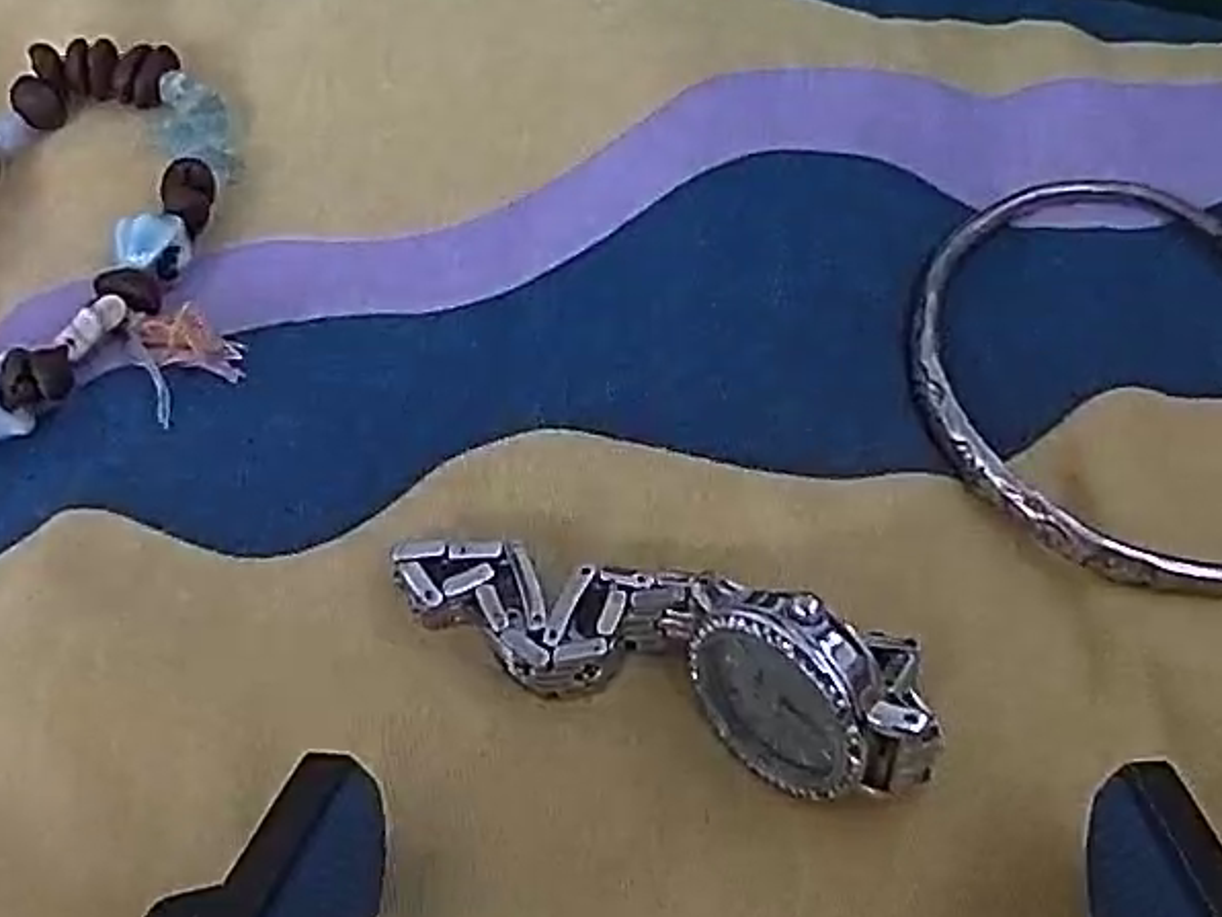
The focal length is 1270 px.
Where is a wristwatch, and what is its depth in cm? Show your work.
Location: (815, 704)
Edge pixels: (415, 542), (938, 747)
Size in pixels = sqrt((938 - 415)^2 + (747 - 542)^2) = 562 px
Physical size: about 6.0 cm
Depth = focal length * physical size / size in pixels = 1270 * 6.0 / 562 = 13.6 cm
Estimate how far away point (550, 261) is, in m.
0.163
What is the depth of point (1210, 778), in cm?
13.0
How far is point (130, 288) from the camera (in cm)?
15.5
